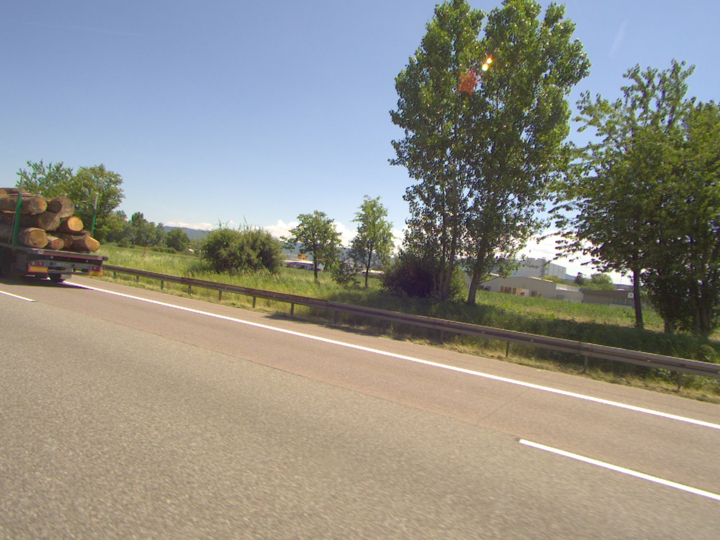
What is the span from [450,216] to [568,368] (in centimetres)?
890

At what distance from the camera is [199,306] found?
1616 cm

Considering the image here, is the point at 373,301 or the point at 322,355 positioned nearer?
the point at 322,355

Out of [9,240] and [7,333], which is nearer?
[7,333]

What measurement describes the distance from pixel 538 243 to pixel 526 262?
0.93 meters

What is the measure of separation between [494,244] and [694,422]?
35.6ft

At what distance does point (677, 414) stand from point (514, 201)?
10565 mm

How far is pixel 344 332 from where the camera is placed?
13628 millimetres

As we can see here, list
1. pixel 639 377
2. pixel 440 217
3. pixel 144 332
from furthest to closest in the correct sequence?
1. pixel 440 217
2. pixel 639 377
3. pixel 144 332

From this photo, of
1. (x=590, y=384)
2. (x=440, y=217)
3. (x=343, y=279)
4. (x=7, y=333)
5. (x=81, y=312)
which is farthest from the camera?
(x=343, y=279)

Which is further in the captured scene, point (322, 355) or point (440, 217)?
point (440, 217)

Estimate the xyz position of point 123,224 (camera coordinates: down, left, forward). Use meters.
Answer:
(-3.54, 19.14, 36.26)

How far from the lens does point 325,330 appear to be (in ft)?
44.7

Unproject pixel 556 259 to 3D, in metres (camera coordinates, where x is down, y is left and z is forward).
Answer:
(-0.36, -7.24, 16.26)

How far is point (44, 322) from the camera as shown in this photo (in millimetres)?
8613

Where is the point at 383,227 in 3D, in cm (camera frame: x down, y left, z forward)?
(-204, -117, 2247)

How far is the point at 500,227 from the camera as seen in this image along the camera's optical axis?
55.0 ft

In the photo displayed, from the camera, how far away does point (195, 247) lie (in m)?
25.4

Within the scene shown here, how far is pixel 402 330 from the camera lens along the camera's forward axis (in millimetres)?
15979

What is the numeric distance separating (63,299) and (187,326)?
505cm

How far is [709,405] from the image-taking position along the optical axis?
8.94 metres

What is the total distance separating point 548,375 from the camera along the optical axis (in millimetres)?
10132

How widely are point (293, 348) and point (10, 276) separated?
486 inches
